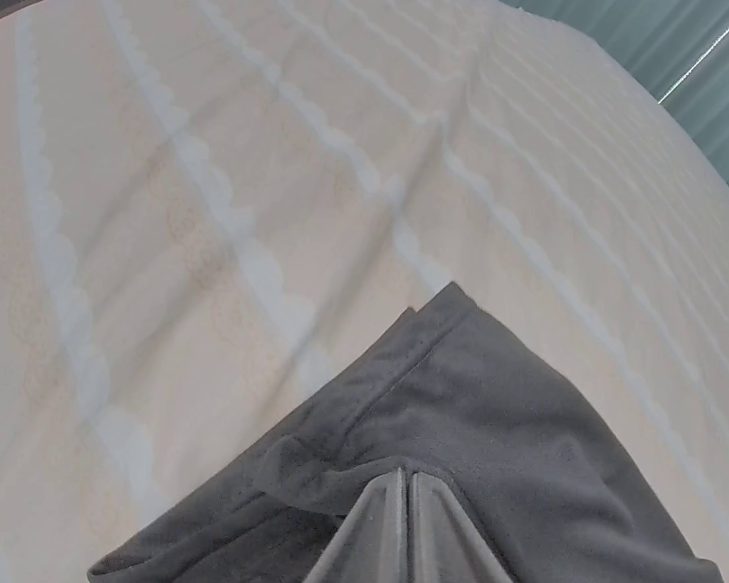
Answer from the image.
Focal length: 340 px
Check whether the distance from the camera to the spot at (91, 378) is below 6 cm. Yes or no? no
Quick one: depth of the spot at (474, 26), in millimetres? 399 mm
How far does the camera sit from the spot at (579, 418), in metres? 0.132 m
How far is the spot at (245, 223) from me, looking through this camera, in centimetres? 15.1 cm
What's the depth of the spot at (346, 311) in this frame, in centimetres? 14.5 cm
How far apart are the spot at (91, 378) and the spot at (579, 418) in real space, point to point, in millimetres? 200 mm
